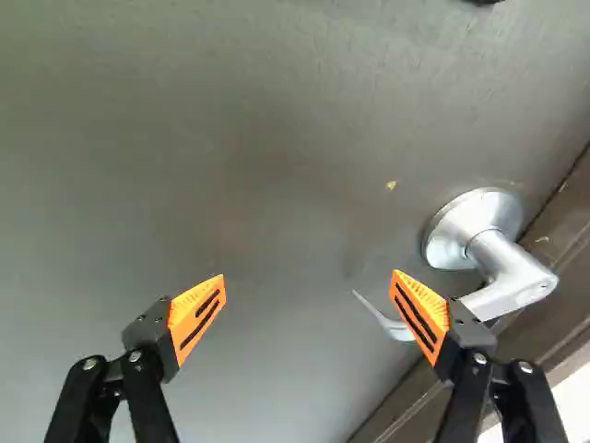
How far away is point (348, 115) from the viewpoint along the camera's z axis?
14.3cm

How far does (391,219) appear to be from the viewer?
0.188 metres

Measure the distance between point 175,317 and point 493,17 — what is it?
0.837 feet

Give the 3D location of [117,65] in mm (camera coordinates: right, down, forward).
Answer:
(-102, -91, 117)

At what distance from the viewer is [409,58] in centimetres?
13.0

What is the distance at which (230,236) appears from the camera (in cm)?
18.0

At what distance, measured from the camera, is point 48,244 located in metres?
0.166

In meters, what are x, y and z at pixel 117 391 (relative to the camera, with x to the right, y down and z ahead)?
(-0.087, 0.075, 0.101)

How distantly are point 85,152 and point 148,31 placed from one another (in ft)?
0.274

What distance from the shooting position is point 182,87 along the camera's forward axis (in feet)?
0.414

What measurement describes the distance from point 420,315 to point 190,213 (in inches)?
6.85

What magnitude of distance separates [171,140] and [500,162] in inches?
9.49

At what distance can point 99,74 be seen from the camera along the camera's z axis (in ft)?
0.389

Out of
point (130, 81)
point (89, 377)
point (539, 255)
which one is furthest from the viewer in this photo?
point (539, 255)

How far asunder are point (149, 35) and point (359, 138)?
0.434 ft

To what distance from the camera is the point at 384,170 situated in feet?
0.541

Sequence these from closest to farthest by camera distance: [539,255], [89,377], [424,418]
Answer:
[89,377] < [539,255] < [424,418]

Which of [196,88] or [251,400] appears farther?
[251,400]

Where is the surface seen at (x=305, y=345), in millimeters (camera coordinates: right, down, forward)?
(4, 141, 270)

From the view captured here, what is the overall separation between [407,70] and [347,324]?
241 millimetres

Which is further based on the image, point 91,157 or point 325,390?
point 325,390

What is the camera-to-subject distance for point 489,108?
0.149 m

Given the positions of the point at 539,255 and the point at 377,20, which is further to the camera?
the point at 539,255
